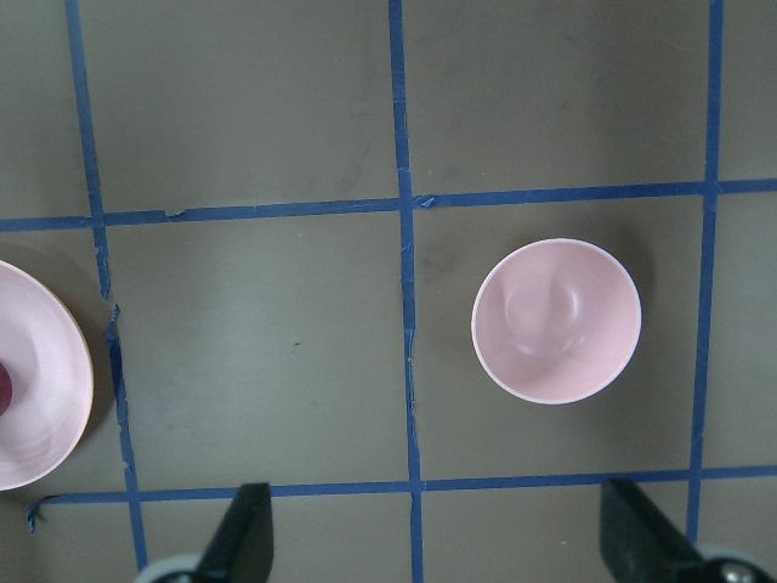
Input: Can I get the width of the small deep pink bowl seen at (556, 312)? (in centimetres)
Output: 11.9 cm, roughly.
